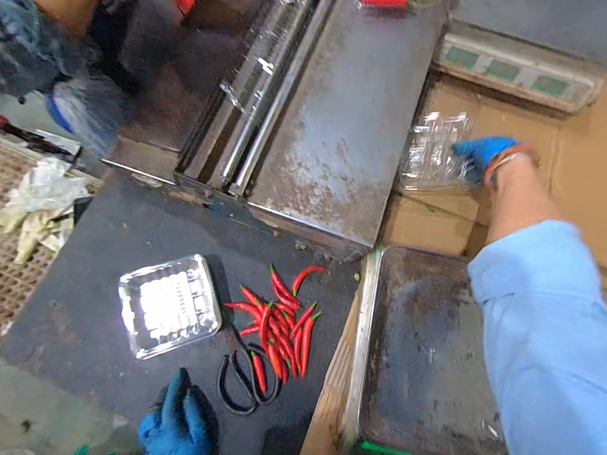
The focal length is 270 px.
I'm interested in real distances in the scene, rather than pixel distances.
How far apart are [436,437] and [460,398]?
55mm

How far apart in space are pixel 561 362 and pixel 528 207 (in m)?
0.20

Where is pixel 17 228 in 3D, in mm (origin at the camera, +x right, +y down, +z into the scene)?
(-735, 2, 697)

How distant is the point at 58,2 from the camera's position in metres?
0.33

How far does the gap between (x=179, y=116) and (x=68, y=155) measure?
150.5cm

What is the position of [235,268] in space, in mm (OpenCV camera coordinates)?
(-124, 75, 494)

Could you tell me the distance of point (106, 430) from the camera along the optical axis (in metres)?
1.06

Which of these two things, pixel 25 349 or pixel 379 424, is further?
pixel 25 349

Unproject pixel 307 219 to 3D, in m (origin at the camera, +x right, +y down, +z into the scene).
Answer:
(0.005, -0.011, 0.342)

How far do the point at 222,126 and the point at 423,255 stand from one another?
33.1 cm

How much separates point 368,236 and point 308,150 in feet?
0.46

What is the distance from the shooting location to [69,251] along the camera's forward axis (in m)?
0.48

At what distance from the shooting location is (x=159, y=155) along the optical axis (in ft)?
1.39

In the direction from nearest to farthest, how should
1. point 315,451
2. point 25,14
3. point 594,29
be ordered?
1. point 25,14
2. point 315,451
3. point 594,29

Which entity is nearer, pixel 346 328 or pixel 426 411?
pixel 426 411

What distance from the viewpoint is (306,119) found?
38.1 cm

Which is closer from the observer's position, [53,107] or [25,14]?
[25,14]

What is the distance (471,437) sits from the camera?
1.055 feet

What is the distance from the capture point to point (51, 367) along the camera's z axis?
437 millimetres

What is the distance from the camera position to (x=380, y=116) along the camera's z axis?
1.269 feet

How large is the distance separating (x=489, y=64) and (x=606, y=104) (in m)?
0.32

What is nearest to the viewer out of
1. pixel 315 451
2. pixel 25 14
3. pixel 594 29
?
pixel 25 14

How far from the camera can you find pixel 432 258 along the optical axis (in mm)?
374
